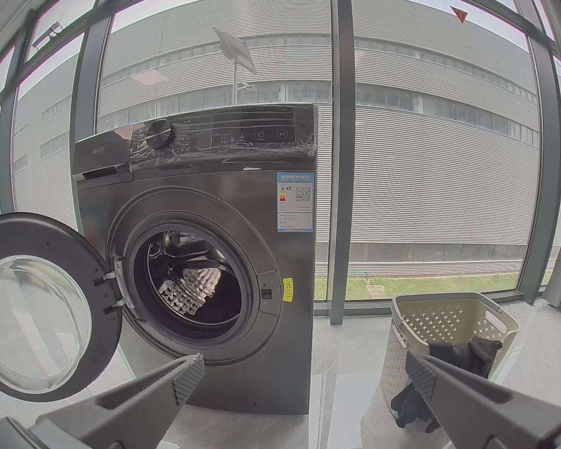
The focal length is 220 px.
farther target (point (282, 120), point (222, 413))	point (222, 413)
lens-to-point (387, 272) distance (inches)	42.4
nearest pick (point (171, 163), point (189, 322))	point (171, 163)
